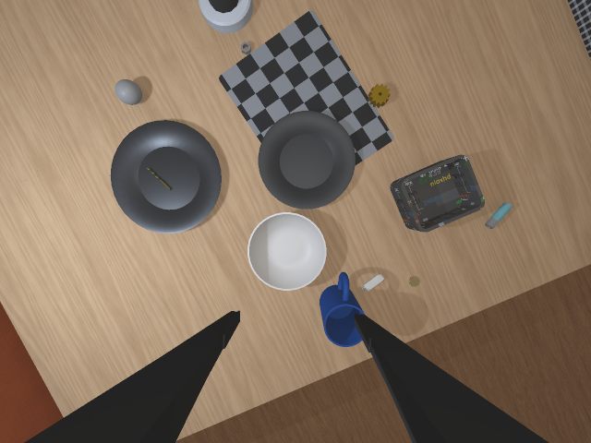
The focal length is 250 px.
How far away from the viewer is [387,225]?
18.02 inches

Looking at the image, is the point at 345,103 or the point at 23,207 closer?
the point at 345,103

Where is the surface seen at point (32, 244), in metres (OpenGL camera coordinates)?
(-0.504, -0.043, -0.477)

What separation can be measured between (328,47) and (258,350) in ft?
1.874

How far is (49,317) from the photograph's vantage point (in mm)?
487

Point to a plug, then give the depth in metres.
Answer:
[372, 282], 0.460 metres

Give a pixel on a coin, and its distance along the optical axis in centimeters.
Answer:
(414,281), 46.1 centimeters

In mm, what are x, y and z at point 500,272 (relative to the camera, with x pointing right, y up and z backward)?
(378, -94, -458)

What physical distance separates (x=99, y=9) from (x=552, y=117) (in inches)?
32.52

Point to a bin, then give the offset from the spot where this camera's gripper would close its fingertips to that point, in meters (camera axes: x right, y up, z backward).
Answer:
(438,194), offset (0.256, 0.110, -0.290)

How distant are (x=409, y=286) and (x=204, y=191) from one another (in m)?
0.417

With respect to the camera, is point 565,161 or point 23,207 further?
point 23,207

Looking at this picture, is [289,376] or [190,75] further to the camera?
[289,376]

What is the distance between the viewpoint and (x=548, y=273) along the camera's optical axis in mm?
456

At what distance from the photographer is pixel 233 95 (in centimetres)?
44.8

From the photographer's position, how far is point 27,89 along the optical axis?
45.8 centimetres

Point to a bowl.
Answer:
(286, 251)

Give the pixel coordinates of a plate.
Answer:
(307, 160)

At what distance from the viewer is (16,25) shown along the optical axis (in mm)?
450

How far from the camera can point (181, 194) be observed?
0.459 meters

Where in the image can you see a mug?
(342, 316)

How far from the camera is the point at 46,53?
17.81 inches

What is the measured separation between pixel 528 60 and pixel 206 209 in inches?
24.52
